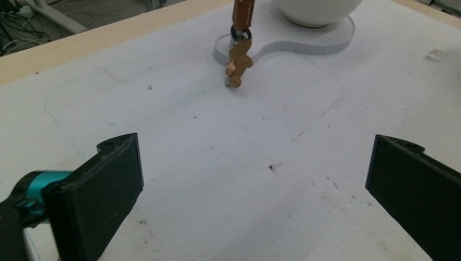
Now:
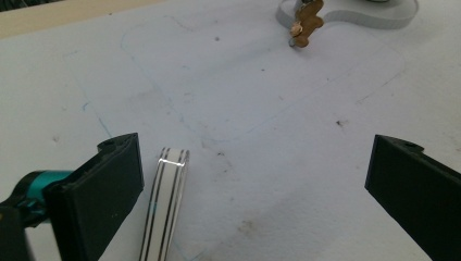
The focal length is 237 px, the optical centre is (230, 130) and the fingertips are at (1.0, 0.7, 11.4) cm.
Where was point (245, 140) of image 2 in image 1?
[170, 202]
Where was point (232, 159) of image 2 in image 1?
[154, 226]
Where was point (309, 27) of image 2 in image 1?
[240, 67]
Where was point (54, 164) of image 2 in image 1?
out of view
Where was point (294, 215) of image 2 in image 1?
out of view
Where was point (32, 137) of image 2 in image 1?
out of view
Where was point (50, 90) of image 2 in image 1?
out of view
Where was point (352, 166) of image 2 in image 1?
[283, 216]
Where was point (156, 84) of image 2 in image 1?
[79, 149]
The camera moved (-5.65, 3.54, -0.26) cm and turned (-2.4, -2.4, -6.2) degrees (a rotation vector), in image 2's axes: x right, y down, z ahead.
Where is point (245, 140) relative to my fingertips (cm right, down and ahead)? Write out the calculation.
Match in image 1: (170, 202)
Lens distortion: small
Without the rotation = (170, 202) rotated by (2.4, 2.4, 6.2) degrees = (174, 184)
Parallax in x = 174 - 245 = -71 px
Pixels from centre = 174 - 230 = -56 px
Depth = (focal length * move right - pixels from centre * move ahead) / parallax = (237 * (-5.65) - (-56) * (-0.26)) / (-71) = (-1339.05 - 14.56) / (-71) = -1353.61 / (-71) = 19.1 cm
Right of the camera = (x - centre x) * depth / focal length = (245 - 230) * 19.1 / 237 = 1.2 cm
Down from the camera = (y - centre y) * depth / focal length = (140 - 130) * 19.1 / 237 = 0.8 cm
Offset = (right, down, depth) - fingertips = (1.2, 0.8, 19.1) - (1.0, 0.7, 11.4) = (0.2, 0.1, 7.7) cm
Between the fingers? no
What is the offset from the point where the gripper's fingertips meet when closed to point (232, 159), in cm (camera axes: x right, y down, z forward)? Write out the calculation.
Match in image 1: (154, 226)
Lens distortion: small
Without the rotation = (154, 226) rotated by (2.4, 2.4, 6.2) degrees = (157, 206)
Parallax in x = 157 - 232 = -75 px
Pixels from centre = 157 - 230 = -73 px
Depth = (focal length * move right - pixels from centre * move ahead) / parallax = (237 * (-5.65) - (-73) * (-0.26)) / (-75) = (-1339.05 - 18.98) / (-75) = -1358.03 / (-75) = 18.1 cm
Right of the camera = (x - centre x) * depth / focal length = (232 - 230) * 18.1 / 237 = 0.2 cm
Down from the camera = (y - centre y) * depth / focal length = (159 - 130) * 18.1 / 237 = 2.2 cm
Offset = (right, down, depth) - fingertips = (0.2, 2.2, 18.1) - (1.0, 0.7, 11.4) = (-0.8, 1.5, 6.7) cm
Between the fingers? no
